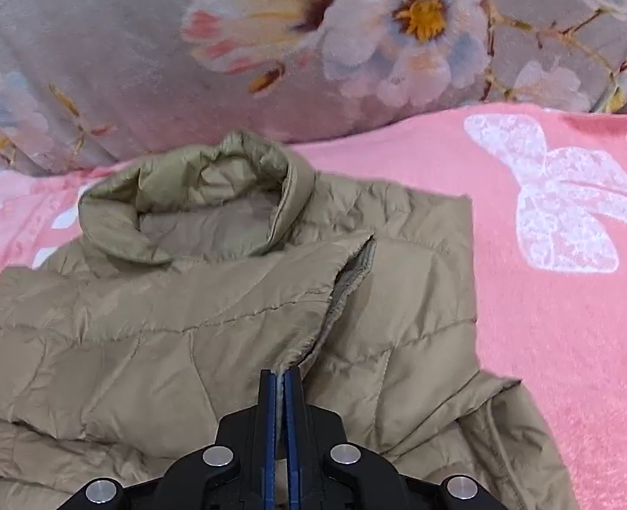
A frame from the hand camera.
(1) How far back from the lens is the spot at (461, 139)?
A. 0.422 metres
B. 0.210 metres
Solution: A
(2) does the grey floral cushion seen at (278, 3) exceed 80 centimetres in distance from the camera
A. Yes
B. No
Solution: B
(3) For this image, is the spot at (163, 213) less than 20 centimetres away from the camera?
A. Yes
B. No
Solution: B
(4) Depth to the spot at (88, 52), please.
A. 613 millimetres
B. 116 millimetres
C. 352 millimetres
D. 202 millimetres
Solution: C
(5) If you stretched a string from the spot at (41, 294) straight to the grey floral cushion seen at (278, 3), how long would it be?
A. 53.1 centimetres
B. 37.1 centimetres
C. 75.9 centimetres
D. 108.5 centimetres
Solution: B
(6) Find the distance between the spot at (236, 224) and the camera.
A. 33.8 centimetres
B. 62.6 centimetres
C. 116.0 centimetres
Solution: A
